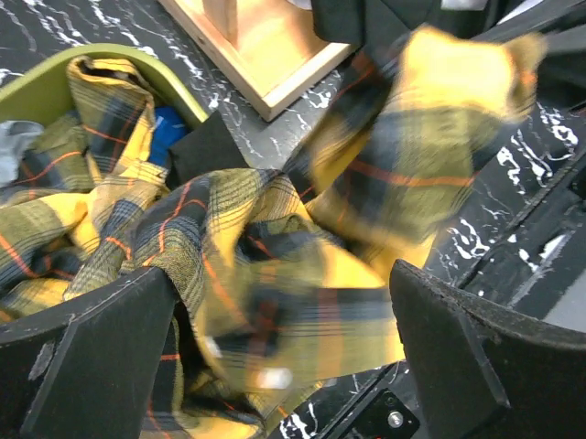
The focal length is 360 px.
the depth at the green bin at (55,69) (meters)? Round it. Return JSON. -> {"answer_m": 0.30}
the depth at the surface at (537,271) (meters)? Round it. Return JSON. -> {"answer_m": 0.52}
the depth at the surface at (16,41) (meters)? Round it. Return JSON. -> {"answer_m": 0.45}
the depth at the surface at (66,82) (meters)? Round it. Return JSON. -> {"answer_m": 0.32}
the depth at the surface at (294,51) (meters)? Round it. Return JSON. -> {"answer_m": 0.49}
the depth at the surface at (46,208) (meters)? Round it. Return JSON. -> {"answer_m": 0.26}
